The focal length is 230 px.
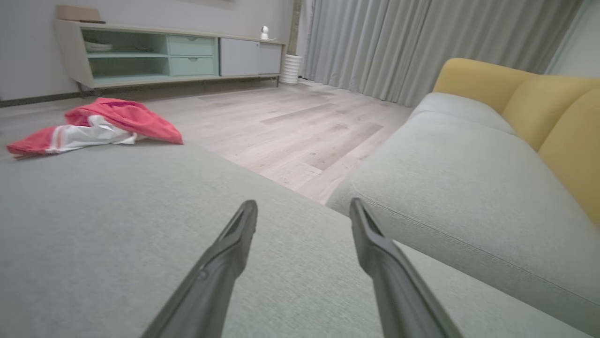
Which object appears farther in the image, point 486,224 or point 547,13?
point 547,13

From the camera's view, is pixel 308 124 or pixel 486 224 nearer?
pixel 486 224

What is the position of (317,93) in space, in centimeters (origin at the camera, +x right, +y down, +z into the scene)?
(22.5, -121.3, 297.4)

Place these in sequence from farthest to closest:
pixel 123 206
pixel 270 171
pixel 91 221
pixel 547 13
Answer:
1. pixel 547 13
2. pixel 270 171
3. pixel 123 206
4. pixel 91 221

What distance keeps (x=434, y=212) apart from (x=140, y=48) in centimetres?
226.1

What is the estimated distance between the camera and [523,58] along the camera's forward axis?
241.6 cm

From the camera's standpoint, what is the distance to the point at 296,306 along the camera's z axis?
19.8cm

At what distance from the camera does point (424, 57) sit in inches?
113.73

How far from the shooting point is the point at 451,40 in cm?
268.7

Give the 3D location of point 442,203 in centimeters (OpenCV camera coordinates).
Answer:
(27.4, 3.0, 44.0)

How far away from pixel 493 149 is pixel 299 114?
5.118 ft

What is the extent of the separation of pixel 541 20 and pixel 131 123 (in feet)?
12.255

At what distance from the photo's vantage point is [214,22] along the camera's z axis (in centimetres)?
226.1

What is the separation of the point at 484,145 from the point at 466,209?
1.619 feet

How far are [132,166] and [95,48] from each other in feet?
5.729

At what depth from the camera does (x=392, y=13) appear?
2.881 m

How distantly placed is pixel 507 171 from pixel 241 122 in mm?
1518

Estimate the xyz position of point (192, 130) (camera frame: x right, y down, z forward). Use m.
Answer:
(-0.670, -0.354, 1.430)

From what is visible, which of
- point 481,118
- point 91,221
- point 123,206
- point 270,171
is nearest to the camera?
point 91,221

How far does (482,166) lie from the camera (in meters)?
0.600

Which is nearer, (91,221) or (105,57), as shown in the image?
(91,221)

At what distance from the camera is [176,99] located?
1911 mm

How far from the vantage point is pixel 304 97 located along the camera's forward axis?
266.9 cm
